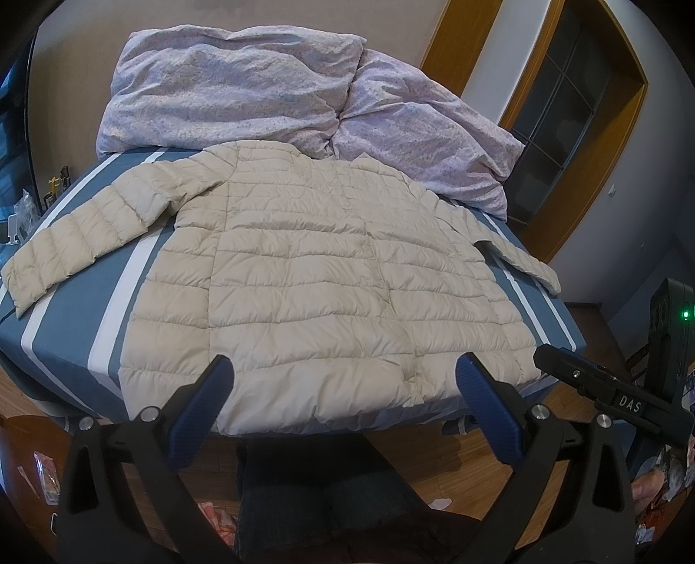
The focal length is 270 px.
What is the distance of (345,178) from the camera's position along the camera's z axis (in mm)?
524

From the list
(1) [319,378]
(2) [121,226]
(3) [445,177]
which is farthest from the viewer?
(3) [445,177]

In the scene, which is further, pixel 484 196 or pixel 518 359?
pixel 484 196

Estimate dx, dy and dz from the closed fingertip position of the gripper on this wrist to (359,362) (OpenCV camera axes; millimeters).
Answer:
(12, 37, 104)

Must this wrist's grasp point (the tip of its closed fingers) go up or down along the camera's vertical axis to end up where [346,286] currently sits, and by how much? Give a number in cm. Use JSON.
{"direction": "up", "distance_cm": 3.1}

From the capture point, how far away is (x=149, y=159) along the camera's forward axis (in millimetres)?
427

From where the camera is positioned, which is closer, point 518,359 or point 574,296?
point 518,359

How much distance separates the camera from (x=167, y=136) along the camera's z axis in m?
0.445

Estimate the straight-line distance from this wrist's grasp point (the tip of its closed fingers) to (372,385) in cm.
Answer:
10.5

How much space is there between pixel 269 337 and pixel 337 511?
1.132 ft

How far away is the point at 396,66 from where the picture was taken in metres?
0.501

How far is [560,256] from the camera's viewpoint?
56.62 inches

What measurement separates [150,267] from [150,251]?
0.099ft

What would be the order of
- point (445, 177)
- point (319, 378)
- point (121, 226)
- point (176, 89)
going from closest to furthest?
point (319, 378)
point (121, 226)
point (176, 89)
point (445, 177)

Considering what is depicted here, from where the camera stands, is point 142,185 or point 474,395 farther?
point 142,185

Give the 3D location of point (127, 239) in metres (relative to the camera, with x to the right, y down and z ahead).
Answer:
(-0.289, -0.058, 0.263)

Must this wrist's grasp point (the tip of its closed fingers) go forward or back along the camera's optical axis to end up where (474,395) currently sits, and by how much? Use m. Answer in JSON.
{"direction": "back", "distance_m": 0.044}

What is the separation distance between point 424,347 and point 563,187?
6.014 ft

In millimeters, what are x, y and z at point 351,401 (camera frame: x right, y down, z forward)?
(4, 98, 206)

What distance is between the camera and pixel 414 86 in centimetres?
52.5

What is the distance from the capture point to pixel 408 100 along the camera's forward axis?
56.3 centimetres

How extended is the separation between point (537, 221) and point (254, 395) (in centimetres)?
206.0

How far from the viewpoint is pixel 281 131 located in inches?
20.84

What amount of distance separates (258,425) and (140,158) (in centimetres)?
61.1

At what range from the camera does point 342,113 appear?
23.45 inches

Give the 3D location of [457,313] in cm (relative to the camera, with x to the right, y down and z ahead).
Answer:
(14.9, 4.0, 33.7)

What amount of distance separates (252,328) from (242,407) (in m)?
0.075
